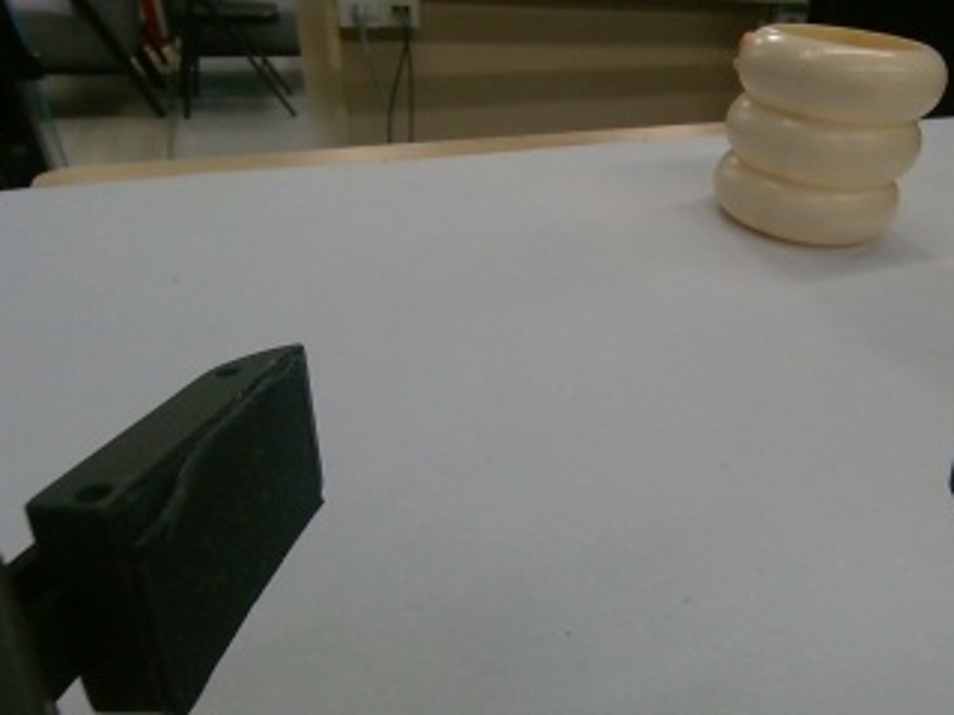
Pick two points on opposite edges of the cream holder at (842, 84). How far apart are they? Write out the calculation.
True size ≈ 9.8 cm
Edge pixels: (729, 116), (916, 153)
Size in the image = √((916 - 729)² + (153 - 116)²) = 191 px
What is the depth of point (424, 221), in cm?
34.8
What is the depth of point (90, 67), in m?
2.631
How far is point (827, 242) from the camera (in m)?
0.350
